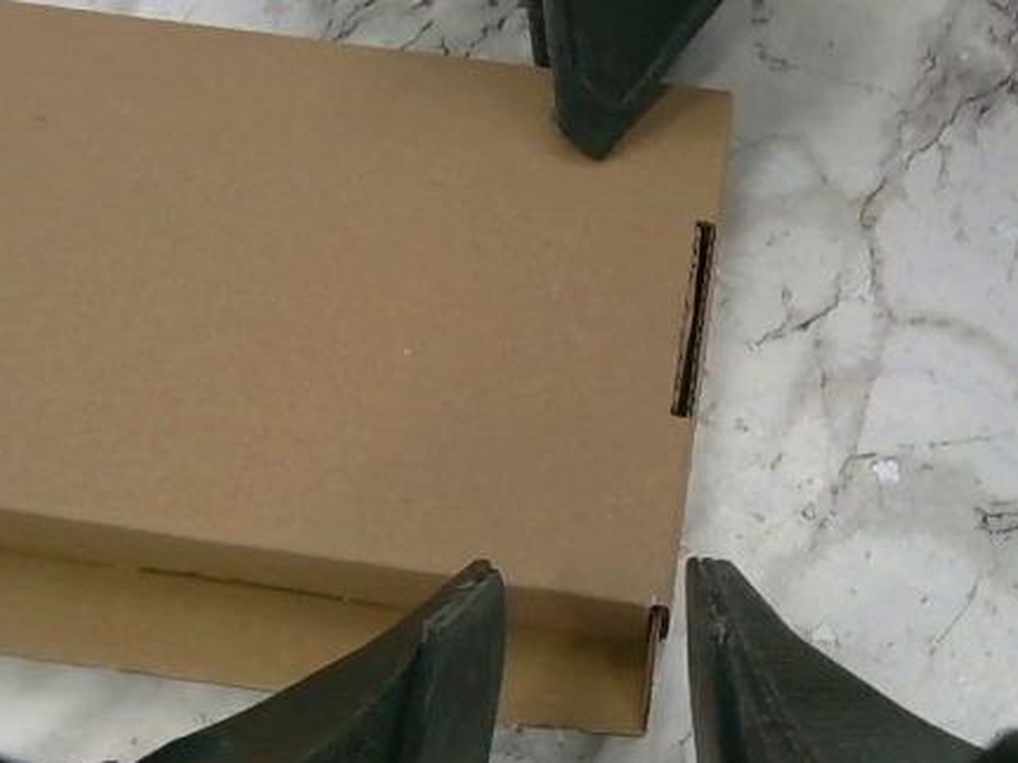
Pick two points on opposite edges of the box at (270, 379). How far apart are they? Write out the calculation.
Physical span ≈ 15.3 cm
Edges: (233, 683), (313, 43)
Span in pixels = √((313 - 233)² + (683 - 43)²) = 645 px
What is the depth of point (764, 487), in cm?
22.2
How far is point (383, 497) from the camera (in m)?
0.182
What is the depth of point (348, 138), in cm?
21.5
